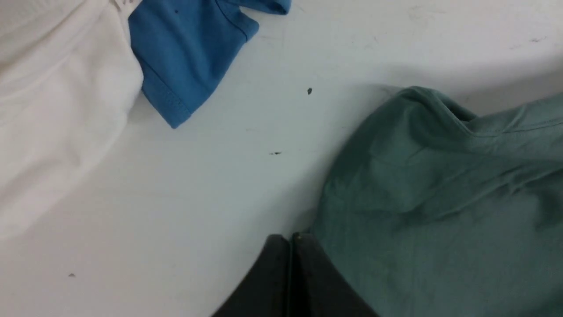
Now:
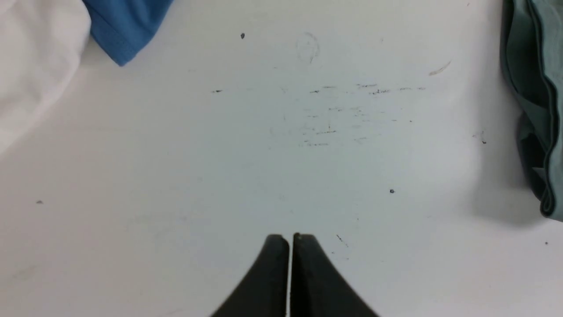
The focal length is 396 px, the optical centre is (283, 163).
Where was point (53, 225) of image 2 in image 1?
[87, 301]
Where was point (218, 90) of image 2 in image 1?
[277, 152]
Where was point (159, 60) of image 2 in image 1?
[215, 118]
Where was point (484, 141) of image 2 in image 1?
out of view
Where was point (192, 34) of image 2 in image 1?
[253, 89]
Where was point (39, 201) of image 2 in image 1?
[71, 274]
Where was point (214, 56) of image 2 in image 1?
[276, 113]
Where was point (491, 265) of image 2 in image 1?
out of view
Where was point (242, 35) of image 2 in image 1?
[308, 90]
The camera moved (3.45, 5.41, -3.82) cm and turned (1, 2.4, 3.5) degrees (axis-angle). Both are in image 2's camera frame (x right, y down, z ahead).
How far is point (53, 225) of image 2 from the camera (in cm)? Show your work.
Match in image 1: (87, 301)
Lens distortion: small
Corrected for the turn = (87, 301) rotated by (-1, -2.4, -3.5) degrees = (74, 324)
Shift in y = 324 - 225 = 99 px
Pixels from centre = 324 - 163 = 161 px
Depth = (focal length * move down - pixels from centre * move ahead) / shift = (396 * 5.41 - 161 * (-3.82)) / 99 = (2142.36 - (-615.02)) / 99 = 2757.38 / 99 = 27.9 cm
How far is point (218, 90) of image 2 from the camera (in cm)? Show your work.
Match in image 1: (277, 152)
Lens distortion: small
Corrected for the turn = (277, 152) rotated by (-1, -2.4, -3.5) degrees = (260, 160)
Shift in y = 160 - 90 = 70 px
Pixels from centre = 160 - 163 = -3 px
Depth = (focal length * move down - pixels from centre * move ahead) / shift = (396 * 5.41 - (-3) * (-3.82)) / 70 = (2142.36 - 11.46) / 70 = 2130.9 / 70 = 30.4 cm
